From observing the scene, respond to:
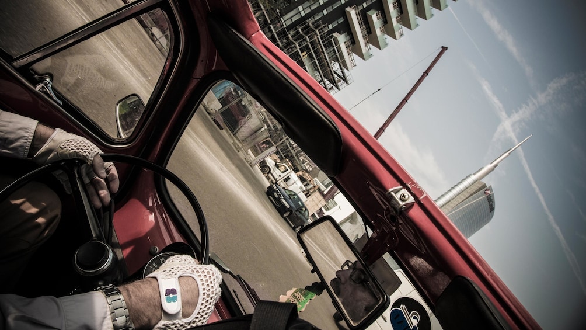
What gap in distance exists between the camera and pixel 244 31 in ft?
5.77

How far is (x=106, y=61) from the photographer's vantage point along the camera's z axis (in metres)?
2.52

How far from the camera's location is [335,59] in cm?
2669

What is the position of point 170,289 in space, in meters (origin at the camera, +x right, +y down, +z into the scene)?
(-0.47, 0.48, 1.10)

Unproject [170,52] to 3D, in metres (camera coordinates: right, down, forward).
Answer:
(-0.87, -0.80, 2.02)

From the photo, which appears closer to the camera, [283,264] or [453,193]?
[283,264]

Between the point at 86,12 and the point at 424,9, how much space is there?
32.0 metres

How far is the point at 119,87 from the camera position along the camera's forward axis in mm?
2555

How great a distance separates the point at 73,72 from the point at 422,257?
2582mm

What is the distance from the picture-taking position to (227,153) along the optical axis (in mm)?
6734

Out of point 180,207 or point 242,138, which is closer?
point 180,207

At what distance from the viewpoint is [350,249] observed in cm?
137

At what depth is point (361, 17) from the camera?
87.7 feet

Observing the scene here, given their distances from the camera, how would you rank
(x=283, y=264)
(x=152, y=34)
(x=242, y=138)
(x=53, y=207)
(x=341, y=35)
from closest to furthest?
1. (x=53, y=207)
2. (x=152, y=34)
3. (x=283, y=264)
4. (x=242, y=138)
5. (x=341, y=35)

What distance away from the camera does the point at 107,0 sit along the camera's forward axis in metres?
2.17

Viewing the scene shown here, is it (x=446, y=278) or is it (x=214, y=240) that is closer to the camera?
(x=446, y=278)

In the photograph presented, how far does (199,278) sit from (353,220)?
2.78ft

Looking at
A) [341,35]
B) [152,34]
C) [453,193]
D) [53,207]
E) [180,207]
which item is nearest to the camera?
[53,207]

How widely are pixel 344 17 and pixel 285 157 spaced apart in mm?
20999

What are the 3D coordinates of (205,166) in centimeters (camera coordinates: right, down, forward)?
(-149, 3, 485)

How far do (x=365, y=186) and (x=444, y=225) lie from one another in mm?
361

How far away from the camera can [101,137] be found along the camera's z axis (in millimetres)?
2150

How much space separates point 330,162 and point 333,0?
2811 cm
